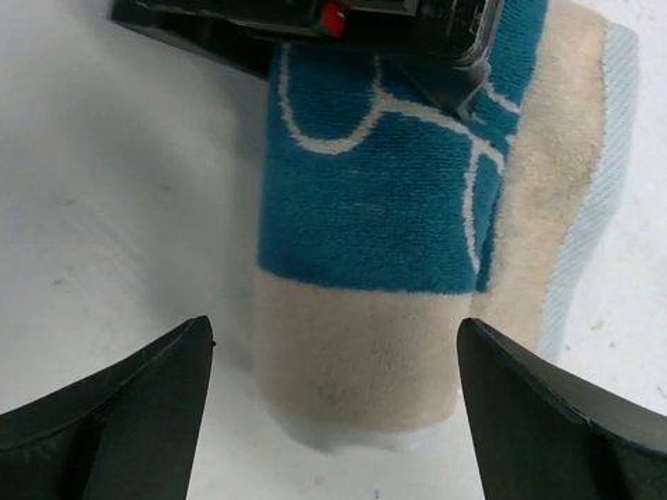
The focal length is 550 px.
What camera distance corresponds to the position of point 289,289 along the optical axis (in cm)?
17.9

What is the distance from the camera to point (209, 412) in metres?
0.239

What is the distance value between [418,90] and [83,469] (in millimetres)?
124

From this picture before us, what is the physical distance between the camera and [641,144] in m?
0.269

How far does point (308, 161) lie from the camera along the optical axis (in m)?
0.168

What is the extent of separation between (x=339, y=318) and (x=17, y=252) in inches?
5.08

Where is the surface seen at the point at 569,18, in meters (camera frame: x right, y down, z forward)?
(0.105, -0.103, 0.246)

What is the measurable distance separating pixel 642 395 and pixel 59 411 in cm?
30.6

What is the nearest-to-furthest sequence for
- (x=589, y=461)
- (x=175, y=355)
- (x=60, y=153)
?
(x=589, y=461), (x=175, y=355), (x=60, y=153)

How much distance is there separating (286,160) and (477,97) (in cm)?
6.0

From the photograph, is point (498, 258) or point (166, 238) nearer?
point (166, 238)

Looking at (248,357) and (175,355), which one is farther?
(248,357)

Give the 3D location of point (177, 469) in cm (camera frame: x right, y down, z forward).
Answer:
(-3.4, 4.7, 11.7)

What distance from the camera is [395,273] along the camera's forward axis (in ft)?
0.565

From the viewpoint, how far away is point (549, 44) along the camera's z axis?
244mm

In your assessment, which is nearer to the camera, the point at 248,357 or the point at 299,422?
the point at 299,422

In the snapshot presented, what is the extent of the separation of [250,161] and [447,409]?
12.3 centimetres

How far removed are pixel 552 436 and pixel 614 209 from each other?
8.65 inches

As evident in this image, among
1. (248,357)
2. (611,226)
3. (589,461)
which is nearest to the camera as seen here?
(589,461)

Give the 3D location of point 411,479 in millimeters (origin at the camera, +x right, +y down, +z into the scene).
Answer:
(39, 114, 270)

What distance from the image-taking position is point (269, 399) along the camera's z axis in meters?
0.191

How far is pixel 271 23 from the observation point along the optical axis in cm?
11.9

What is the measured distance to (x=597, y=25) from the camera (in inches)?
9.91
